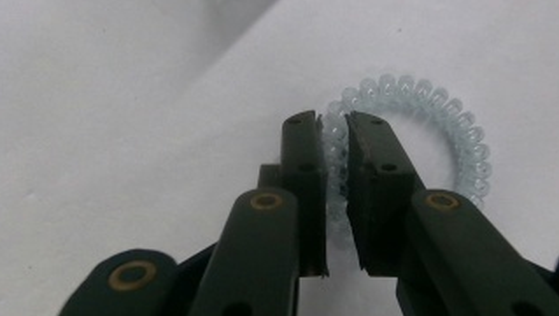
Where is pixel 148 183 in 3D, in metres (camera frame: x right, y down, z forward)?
(-0.037, 0.007, 0.111)

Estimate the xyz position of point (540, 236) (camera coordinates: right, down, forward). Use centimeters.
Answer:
(8.2, 2.4, 11.2)

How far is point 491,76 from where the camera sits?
0.114 meters

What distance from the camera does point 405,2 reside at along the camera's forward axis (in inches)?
4.52

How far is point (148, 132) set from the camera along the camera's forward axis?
0.112 meters

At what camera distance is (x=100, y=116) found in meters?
0.112

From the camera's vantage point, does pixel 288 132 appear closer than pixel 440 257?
No

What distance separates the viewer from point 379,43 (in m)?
0.114

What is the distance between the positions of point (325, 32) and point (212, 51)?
0.033 metres

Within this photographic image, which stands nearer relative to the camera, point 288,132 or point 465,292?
point 465,292

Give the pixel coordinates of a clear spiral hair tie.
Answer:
[456,127]

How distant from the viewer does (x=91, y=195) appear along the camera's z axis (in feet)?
0.362

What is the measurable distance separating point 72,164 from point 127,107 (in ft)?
0.071

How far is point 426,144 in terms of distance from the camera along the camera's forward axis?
0.102m

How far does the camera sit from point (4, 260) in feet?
0.357

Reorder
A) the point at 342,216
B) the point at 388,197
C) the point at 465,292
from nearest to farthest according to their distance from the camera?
the point at 465,292 < the point at 388,197 < the point at 342,216

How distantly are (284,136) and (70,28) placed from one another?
68mm
